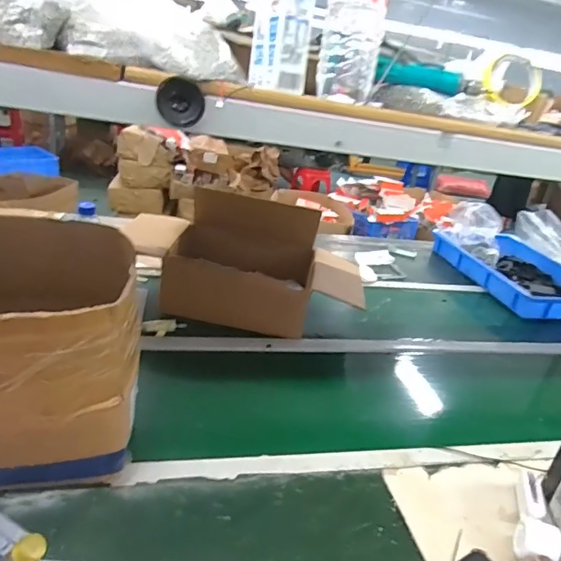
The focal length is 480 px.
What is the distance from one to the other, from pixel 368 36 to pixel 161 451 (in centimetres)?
67.7

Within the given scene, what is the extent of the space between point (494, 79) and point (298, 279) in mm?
710

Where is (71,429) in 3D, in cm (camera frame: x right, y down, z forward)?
(-26.5, 18.9, 61.5)

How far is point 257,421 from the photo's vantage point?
38.21 inches

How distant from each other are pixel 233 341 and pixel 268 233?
0.32 meters

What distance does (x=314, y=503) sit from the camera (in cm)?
71.1

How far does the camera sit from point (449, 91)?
728 millimetres

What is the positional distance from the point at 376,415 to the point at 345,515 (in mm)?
391

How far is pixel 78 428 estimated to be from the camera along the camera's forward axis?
0.62 meters

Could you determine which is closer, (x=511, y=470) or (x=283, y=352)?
(x=511, y=470)

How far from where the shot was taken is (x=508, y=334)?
1.48 m

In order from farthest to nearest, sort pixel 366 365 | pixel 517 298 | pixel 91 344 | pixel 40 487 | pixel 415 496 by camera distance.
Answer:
pixel 517 298 → pixel 366 365 → pixel 415 496 → pixel 40 487 → pixel 91 344

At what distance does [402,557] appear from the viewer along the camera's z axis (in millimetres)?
663

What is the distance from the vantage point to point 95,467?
65.5cm

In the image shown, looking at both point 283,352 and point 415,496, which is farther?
point 283,352

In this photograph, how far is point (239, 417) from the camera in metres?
0.96

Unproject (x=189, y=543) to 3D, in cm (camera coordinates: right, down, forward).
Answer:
(-11.7, 34.0, 62.5)

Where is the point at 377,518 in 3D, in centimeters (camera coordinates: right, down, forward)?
(14.3, 35.1, 71.4)

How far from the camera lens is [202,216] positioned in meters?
1.19

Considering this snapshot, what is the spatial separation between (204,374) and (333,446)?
0.31 metres

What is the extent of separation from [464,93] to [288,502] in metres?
0.65

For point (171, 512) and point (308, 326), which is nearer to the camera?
point (171, 512)

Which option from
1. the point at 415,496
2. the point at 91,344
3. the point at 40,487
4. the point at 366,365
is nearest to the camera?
the point at 91,344
